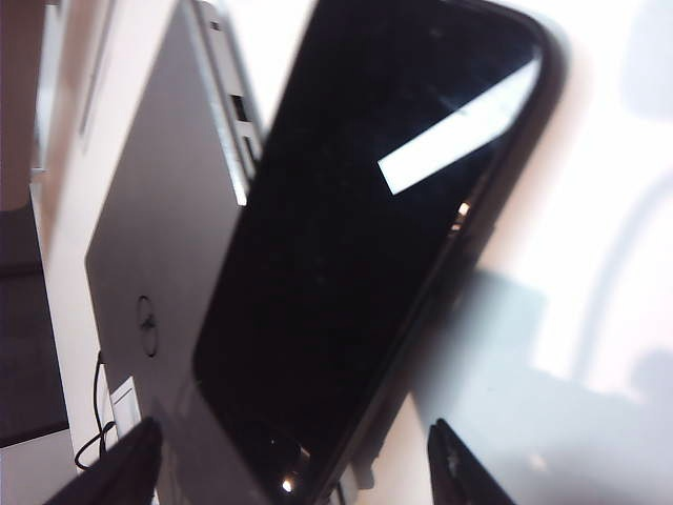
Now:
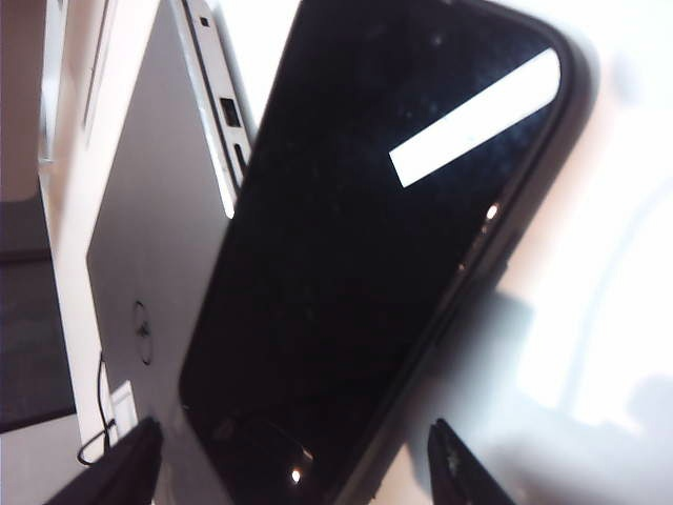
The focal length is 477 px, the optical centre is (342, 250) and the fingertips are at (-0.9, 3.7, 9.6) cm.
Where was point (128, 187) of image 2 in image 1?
[135, 186]
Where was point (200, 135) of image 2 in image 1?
[212, 129]
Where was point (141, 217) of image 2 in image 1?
[148, 213]
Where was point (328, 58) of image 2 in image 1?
[338, 52]
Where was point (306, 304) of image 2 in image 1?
[318, 271]
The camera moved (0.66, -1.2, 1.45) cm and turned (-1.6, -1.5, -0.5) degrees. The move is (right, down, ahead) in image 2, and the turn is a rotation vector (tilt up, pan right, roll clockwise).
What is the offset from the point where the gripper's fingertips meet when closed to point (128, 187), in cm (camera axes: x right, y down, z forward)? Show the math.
In image 1: (135, 186)
Lens distortion: small
Without the rotation = (135, 186) rotated by (1.6, 1.5, 0.5) degrees = (149, 171)
Parallax in x = 149 - 128 = 21 px
Pixels from centre = 149 - 342 = -193 px
Depth = (focal length * move right - pixels from centre * move ahead) / parallax = (477 * 0.66 - (-193) * 1.45) / 21 = (314.82 - (-279.85)) / 21 = 594.67 / 21 = 28.3 cm
Right of the camera = (x - centre x) * depth / focal length = (128 - 342) * 28.3 / 477 = -12.7 cm
Down from the camera = (y - centre y) * depth / focal length = (187 - 250) * 28.3 / 477 = -3.7 cm
Offset = (right, down, depth) - fingertips = (-12.7, -3.7, 28.3) - (-0.9, 3.7, 9.6) = (-11.8, -7.4, 18.7) cm
Between the fingers? no
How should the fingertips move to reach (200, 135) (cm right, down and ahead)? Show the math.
In image 1: (212, 129)
Lens distortion: small
Without the rotation = (212, 129) rotated by (1.6, 1.5, 0.5) degrees = (226, 115)
Parallax in x = 226 - 200 = 26 px
Pixels from centre = 226 - 342 = -116 px
Depth = (focal length * move right - pixels from centre * move ahead) / parallax = (477 * 0.66 - (-116) * 1.45) / 26 = (314.82 - (-168.2)) / 26 = 483.02 / 26 = 18.6 cm
Right of the camera = (x - centre x) * depth / focal length = (200 - 342) * 18.6 / 477 = -5.5 cm
Down from the camera = (y - centre y) * depth / focal length = (135 - 250) * 18.6 / 477 = -4.5 cm
Offset = (right, down, depth) - fingertips = (-5.5, -4.5, 18.6) - (-0.9, 3.7, 9.6) = (-4.6, -8.2, 9.0) cm
Between the fingers? no
